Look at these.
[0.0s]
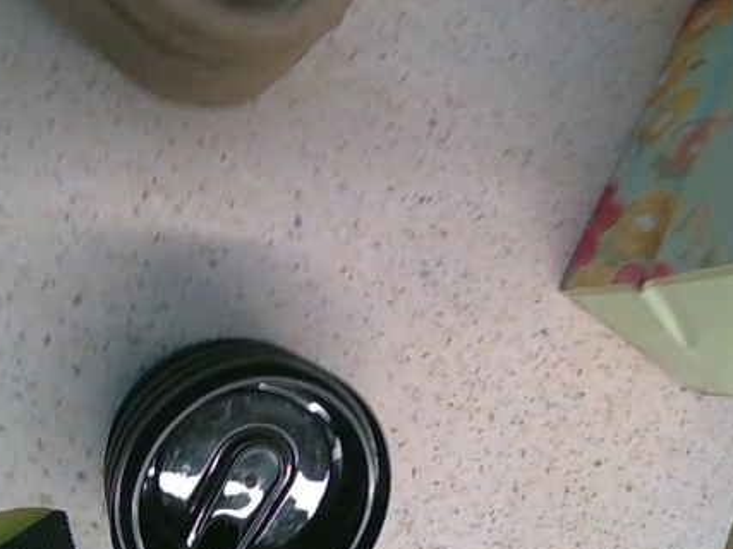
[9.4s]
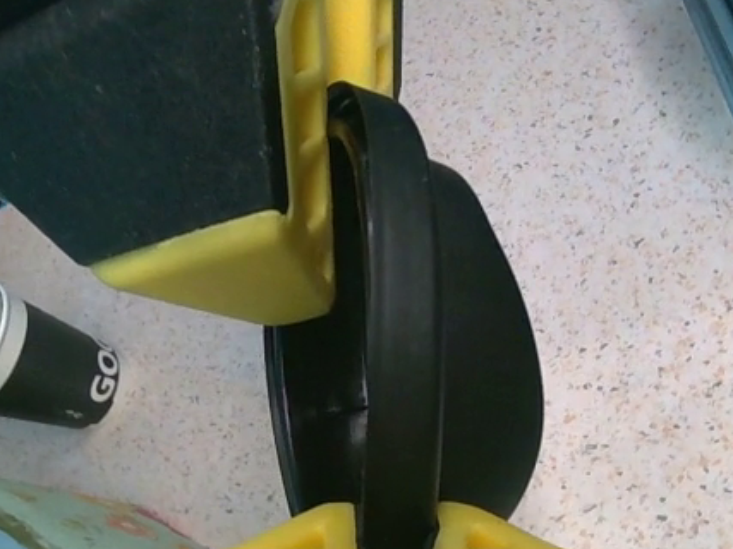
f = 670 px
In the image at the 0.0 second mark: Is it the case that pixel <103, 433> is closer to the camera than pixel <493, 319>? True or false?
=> true
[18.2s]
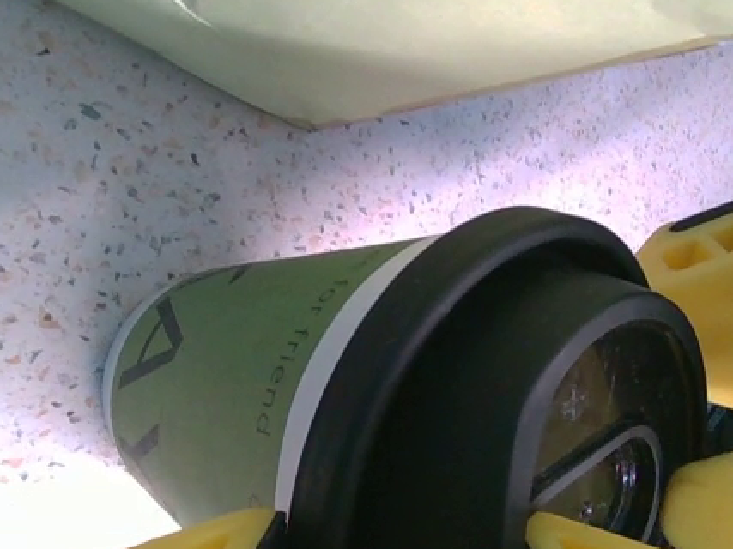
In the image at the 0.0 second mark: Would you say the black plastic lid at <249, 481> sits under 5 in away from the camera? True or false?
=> false
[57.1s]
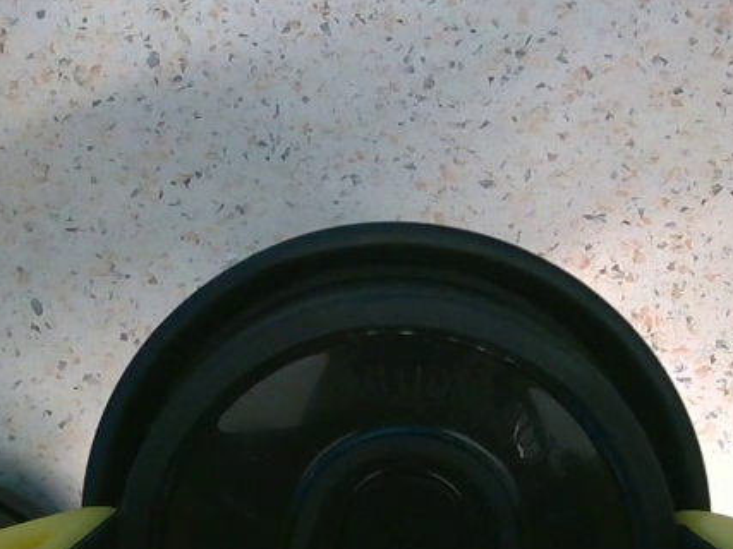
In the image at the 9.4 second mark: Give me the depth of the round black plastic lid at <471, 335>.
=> 4.3 in
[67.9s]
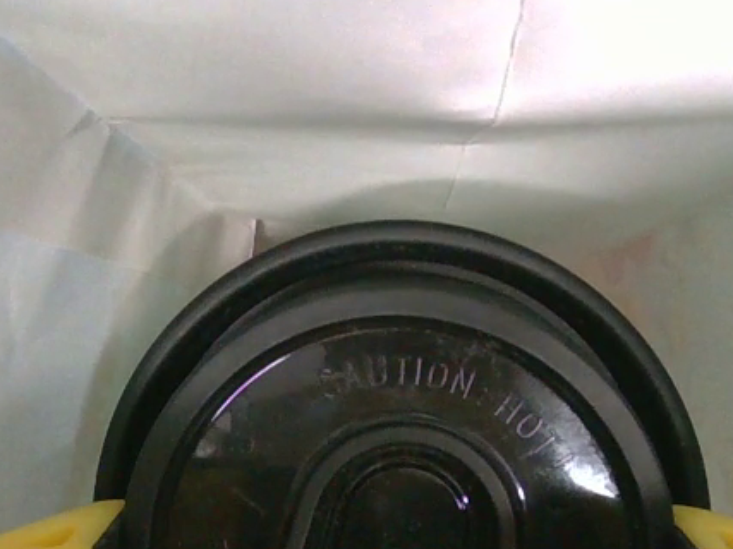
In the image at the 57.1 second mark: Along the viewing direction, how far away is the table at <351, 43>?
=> 8.1 in
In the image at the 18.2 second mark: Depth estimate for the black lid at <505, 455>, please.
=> 3.0 in
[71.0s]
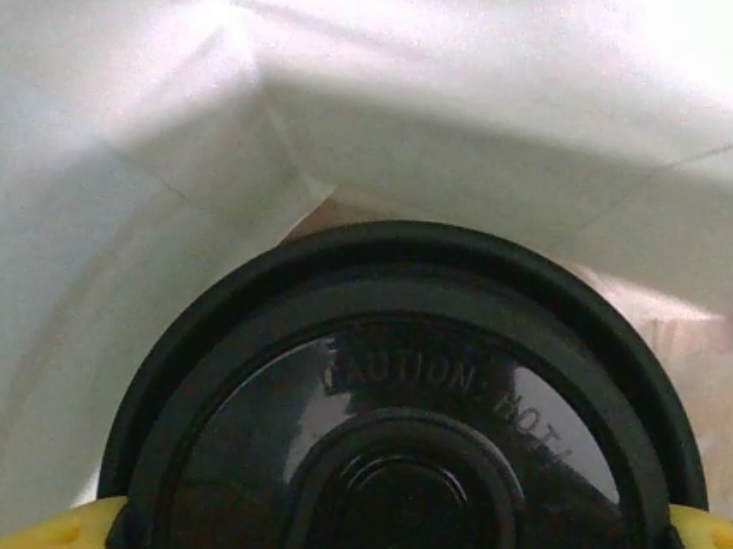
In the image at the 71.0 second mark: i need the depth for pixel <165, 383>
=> 3.6 in
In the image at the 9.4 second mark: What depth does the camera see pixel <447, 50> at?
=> 18.1 in
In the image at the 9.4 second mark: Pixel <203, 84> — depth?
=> 3.3 in
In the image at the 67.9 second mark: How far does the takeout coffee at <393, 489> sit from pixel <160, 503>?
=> 1.1 in
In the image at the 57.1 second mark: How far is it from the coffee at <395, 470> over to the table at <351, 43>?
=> 6.2 in
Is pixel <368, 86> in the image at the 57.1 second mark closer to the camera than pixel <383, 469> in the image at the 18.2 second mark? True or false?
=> false
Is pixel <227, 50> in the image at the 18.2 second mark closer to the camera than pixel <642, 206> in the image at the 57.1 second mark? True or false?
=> true
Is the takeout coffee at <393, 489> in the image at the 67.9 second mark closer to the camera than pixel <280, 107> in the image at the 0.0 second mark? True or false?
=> true
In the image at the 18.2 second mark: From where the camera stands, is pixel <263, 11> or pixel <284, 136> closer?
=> pixel <263, 11>
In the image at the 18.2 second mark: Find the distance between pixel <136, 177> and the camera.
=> 6.9 in
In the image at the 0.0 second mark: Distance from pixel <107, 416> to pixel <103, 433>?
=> 0.3 in
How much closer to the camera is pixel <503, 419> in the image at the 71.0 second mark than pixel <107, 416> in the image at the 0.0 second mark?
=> 7.1 in
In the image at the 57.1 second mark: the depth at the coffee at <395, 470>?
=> 3.3 in
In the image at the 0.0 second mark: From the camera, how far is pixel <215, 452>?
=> 8.7 in
